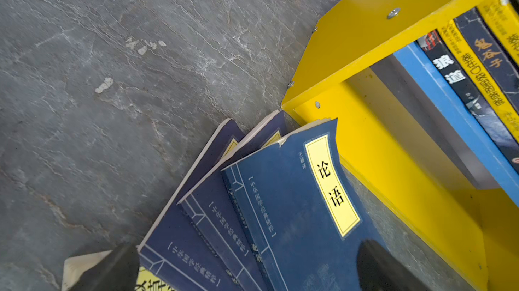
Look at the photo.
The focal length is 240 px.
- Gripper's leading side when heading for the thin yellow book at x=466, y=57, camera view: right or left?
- Right
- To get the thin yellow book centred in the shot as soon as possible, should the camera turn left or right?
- Right
